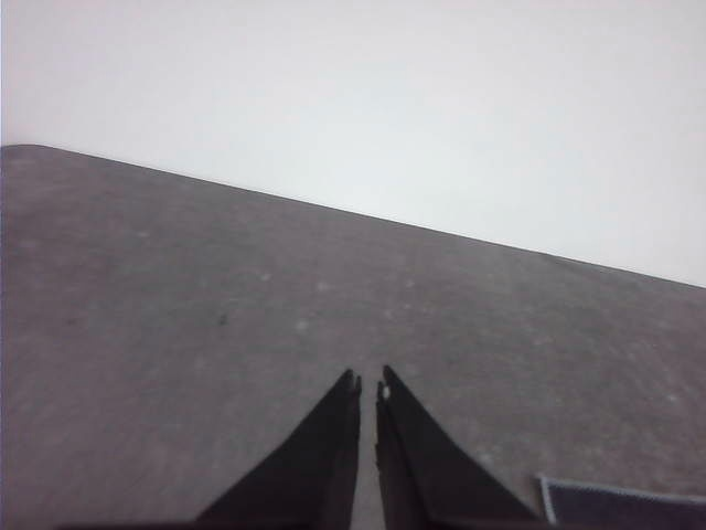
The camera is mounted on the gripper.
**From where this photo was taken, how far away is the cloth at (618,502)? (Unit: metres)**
about 0.433m

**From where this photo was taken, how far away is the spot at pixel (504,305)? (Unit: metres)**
about 0.653m

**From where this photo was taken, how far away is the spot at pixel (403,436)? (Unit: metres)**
about 0.091m

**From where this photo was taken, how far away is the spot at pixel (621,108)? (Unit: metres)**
about 0.679m

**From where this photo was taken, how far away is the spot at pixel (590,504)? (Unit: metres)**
about 0.427m

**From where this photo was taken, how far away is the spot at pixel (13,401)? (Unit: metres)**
about 0.370m

